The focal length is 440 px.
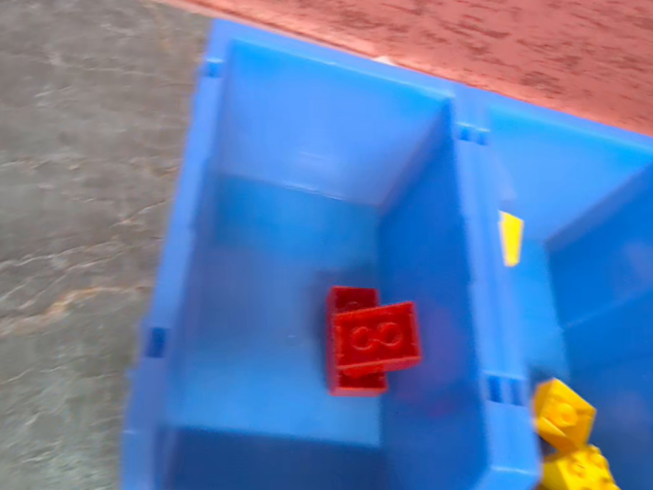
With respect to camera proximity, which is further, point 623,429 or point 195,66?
point 195,66

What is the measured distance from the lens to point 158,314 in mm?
163

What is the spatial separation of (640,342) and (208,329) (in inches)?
10.76

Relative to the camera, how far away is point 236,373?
0.877 feet

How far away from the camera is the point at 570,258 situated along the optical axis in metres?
0.352

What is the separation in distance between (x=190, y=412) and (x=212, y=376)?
2.4 centimetres

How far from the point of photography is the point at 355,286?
0.318 meters

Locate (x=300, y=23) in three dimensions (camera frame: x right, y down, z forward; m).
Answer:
(-0.027, -0.202, 0.447)

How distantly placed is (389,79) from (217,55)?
96 millimetres

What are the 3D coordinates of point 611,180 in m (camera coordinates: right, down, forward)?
(0.198, -0.040, 0.320)

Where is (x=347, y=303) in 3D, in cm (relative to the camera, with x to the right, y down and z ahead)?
(1.3, 3.7, 28.8)

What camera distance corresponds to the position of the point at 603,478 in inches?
10.19

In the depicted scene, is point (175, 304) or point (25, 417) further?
point (25, 417)

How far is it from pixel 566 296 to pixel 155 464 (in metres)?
0.315

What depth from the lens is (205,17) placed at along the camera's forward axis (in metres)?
0.407

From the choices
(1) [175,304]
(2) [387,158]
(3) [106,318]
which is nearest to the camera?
(1) [175,304]

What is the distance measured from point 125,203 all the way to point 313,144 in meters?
0.136

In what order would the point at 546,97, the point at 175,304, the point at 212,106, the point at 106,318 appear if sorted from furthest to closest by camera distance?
the point at 546,97, the point at 106,318, the point at 212,106, the point at 175,304

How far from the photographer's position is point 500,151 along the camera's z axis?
301 mm

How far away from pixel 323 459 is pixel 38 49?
0.353 metres

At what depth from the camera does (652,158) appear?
0.991 ft

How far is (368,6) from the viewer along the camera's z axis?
42.9 cm

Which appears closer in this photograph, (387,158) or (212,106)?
(212,106)
